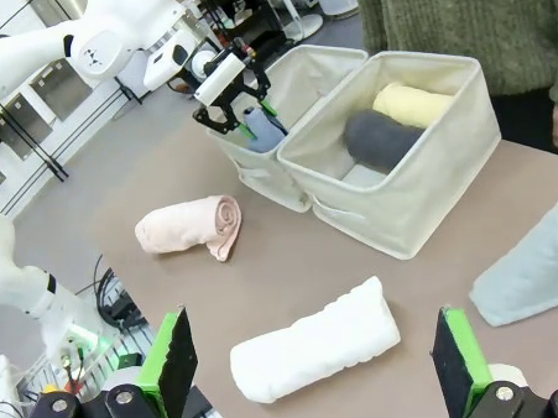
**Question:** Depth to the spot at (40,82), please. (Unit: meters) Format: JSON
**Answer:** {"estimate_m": 3.739}

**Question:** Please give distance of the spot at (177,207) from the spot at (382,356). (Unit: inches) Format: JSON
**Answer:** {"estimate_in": 18.7}

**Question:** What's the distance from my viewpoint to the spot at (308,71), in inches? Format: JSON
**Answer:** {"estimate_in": 36.3}

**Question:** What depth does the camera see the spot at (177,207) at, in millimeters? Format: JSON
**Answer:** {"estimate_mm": 832}

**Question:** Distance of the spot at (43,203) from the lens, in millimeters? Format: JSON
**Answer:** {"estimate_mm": 3819}

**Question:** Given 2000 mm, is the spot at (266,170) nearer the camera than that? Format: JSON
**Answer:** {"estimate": true}

